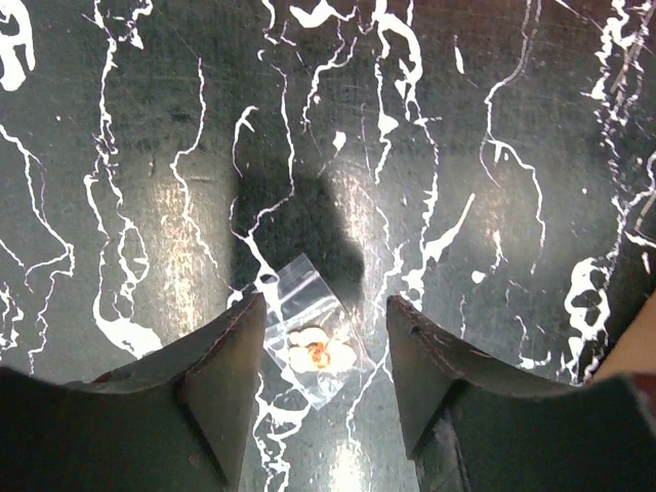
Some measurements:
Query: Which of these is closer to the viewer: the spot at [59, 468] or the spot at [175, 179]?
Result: The spot at [59, 468].
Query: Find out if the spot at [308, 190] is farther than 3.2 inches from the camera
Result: Yes.
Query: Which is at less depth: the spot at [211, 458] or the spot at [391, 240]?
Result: The spot at [211, 458].
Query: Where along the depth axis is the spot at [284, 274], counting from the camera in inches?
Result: Around 6.9 inches.
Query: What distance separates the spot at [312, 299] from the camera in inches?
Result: Around 7.0 inches.
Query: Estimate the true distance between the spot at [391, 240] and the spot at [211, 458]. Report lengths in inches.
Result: Around 4.6 inches.
